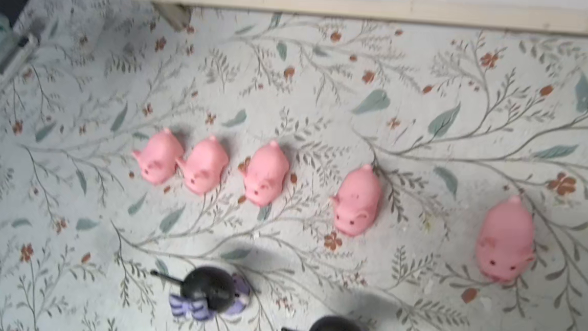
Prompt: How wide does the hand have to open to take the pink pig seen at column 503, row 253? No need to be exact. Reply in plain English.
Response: About 3 centimeters.

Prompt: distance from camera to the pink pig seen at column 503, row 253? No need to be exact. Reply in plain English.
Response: Roughly 21 centimeters.

